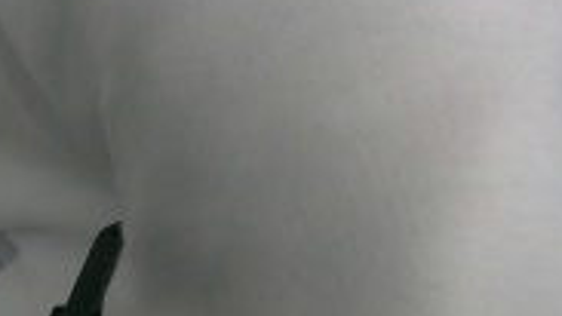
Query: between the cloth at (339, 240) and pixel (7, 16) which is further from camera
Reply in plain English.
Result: Between pixel (7, 16) and the cloth at (339, 240), the one that lies farther from the camera is pixel (7, 16).
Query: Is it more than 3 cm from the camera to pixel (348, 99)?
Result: Yes
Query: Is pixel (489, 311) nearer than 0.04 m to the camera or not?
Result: No
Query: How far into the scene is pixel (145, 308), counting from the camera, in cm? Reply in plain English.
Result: In this image, the depth of pixel (145, 308) is roughly 6.5 cm.
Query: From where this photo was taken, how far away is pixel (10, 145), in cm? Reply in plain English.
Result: The depth of pixel (10, 145) is 10.8 cm.
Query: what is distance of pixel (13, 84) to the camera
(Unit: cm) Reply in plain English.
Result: Seen from the camera, pixel (13, 84) lies at a depth of 9.7 cm.
